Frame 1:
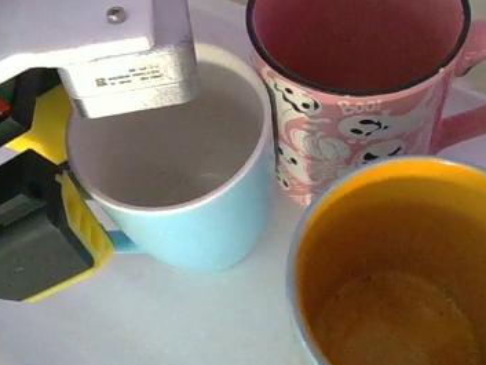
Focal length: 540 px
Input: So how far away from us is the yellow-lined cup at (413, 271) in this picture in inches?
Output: 10.2 inches.
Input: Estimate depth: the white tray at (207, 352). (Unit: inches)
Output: 10.7 inches.
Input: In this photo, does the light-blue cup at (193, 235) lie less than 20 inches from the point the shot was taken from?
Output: Yep.
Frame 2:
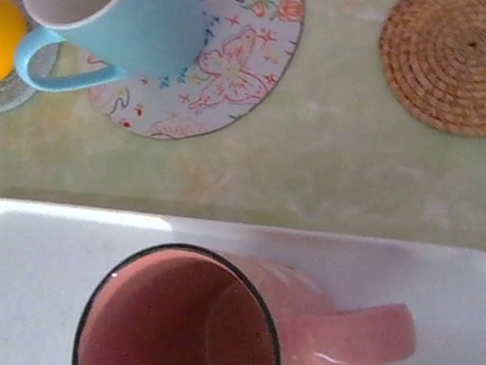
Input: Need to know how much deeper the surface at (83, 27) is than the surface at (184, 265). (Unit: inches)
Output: 1.7 inches.
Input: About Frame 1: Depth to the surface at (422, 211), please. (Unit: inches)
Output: 8.0 inches.
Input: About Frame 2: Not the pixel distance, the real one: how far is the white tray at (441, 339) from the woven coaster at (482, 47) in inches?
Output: 6.3 inches.
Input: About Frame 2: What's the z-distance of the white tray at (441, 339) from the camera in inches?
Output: 11.0 inches.
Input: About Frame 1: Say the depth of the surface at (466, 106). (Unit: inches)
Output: 12.5 inches.
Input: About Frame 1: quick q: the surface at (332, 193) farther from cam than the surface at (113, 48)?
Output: Yep.
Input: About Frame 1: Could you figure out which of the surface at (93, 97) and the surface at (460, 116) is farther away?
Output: The surface at (460, 116).
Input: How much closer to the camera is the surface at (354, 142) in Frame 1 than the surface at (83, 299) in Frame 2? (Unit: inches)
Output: 5.5 inches.
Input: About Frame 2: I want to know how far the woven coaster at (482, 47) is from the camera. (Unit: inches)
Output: 11.7 inches.
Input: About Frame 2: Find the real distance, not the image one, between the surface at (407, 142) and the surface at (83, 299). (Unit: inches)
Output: 9.1 inches.
